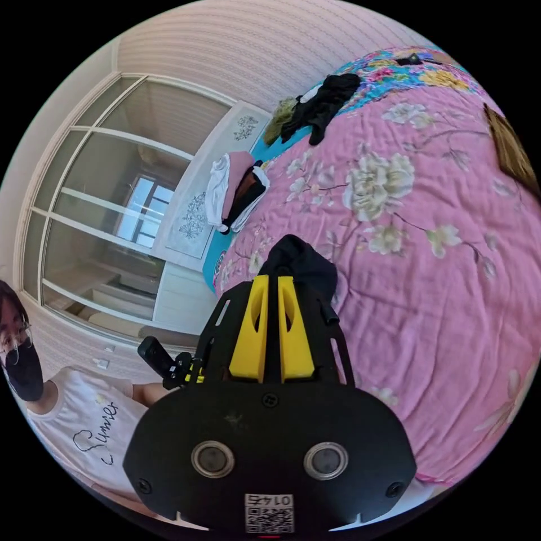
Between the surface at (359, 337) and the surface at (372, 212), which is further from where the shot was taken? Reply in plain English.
Between the surface at (372, 212) and the surface at (359, 337), the one lying at greater depth is the surface at (372, 212).
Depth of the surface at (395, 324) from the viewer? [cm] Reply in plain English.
The surface at (395, 324) lies at roughly 13.9 cm from the camera.
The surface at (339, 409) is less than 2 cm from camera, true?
No.
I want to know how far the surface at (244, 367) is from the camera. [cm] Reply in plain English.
The depth of the surface at (244, 367) is 6.0 cm.
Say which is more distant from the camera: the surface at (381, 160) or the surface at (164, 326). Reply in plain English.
Of the surface at (381, 160) and the surface at (164, 326), the one with the larger depth is the surface at (164, 326).
